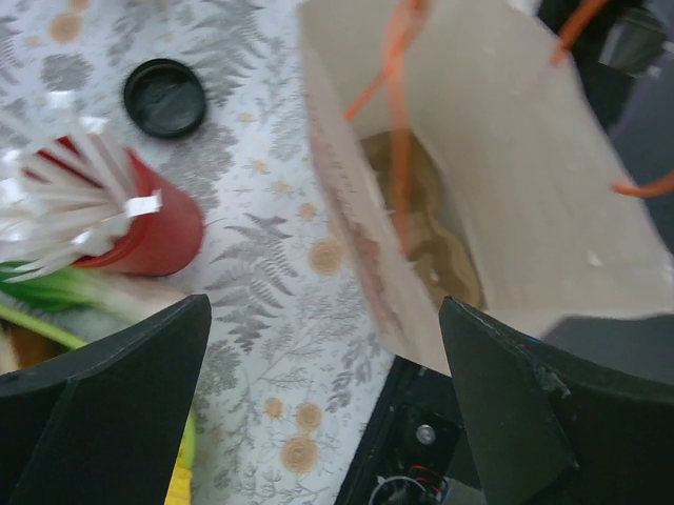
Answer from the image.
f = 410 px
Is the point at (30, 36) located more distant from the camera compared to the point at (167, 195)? yes
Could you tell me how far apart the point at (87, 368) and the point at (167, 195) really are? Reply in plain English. The distance of the point at (87, 368) from the point at (167, 195) is about 0.322 metres.
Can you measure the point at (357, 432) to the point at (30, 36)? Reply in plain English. The point at (357, 432) and the point at (30, 36) sit about 0.610 metres from each other.
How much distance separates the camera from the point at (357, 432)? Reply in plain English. The camera depth at the point at (357, 432) is 0.444 metres.
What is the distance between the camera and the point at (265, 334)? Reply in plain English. In camera coordinates, the point at (265, 334) has a depth of 0.457 metres.
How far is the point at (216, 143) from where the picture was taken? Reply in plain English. From the viewpoint of this photo, the point at (216, 143) is 0.483 metres away.
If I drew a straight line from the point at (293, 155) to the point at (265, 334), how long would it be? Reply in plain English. As the crow flies, the point at (293, 155) to the point at (265, 334) is 0.207 metres.
